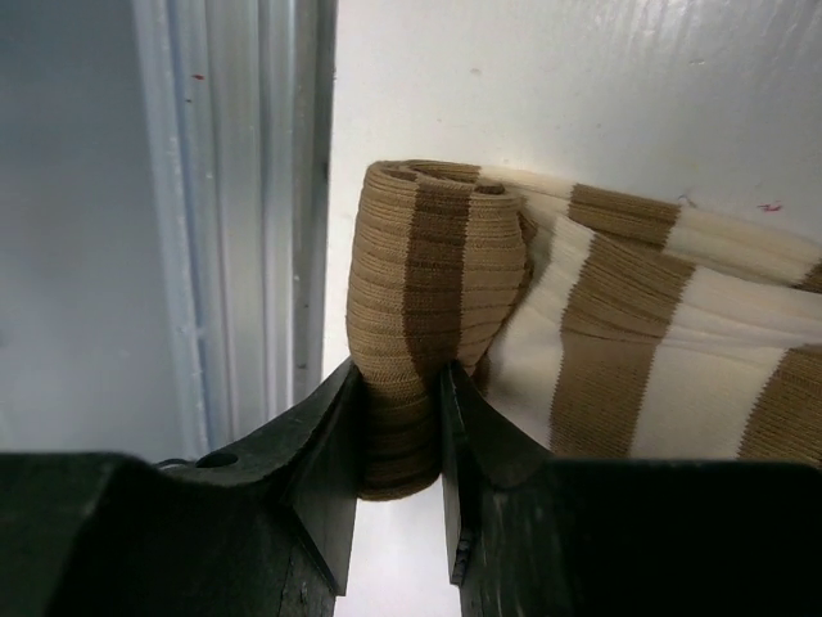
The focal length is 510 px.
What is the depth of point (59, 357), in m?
0.389
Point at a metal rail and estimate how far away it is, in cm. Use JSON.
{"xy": [244, 193], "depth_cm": 19.6}
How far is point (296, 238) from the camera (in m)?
0.189
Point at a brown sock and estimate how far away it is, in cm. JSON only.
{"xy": [437, 270], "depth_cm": 12.0}
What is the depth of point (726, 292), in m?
0.107
